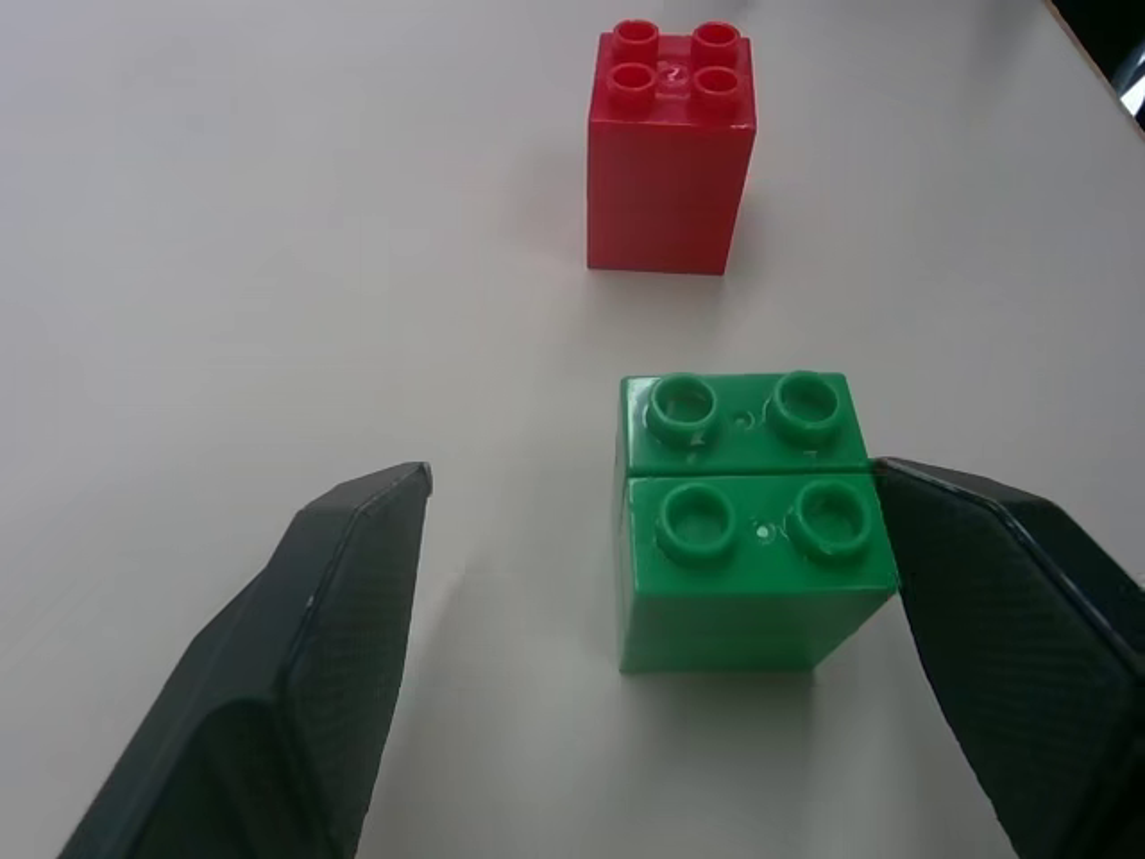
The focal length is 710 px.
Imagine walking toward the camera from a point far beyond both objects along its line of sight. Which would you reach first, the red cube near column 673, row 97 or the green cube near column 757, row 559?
The red cube
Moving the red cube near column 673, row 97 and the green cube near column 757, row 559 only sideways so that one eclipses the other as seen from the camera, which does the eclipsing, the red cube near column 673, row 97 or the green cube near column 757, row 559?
The green cube
